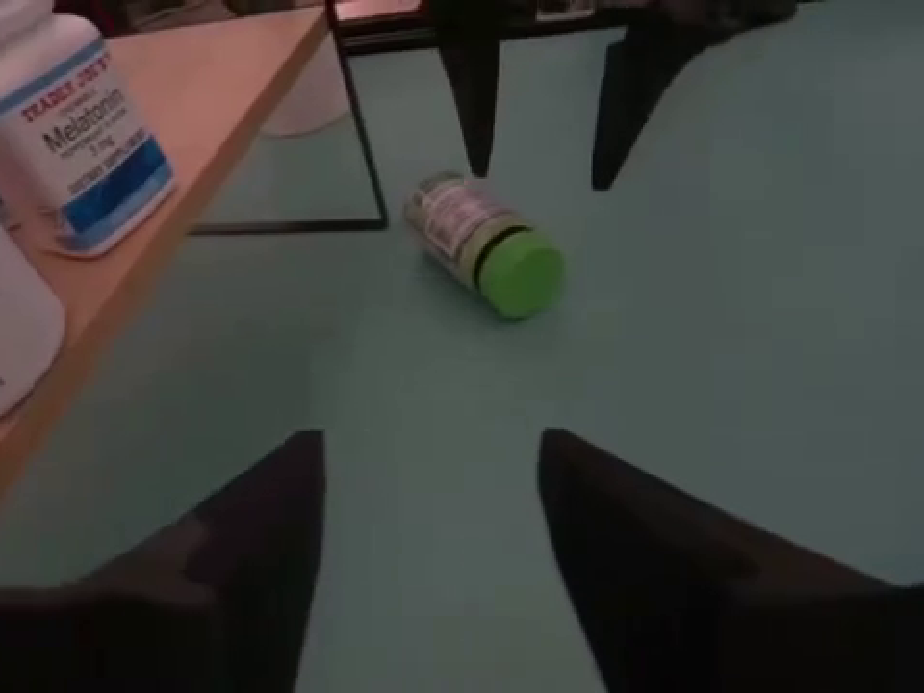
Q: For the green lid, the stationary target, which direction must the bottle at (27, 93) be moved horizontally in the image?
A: Right.
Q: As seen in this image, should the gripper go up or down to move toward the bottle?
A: Up.
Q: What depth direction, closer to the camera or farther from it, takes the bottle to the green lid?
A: Farther.
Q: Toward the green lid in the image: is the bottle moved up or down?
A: Down.
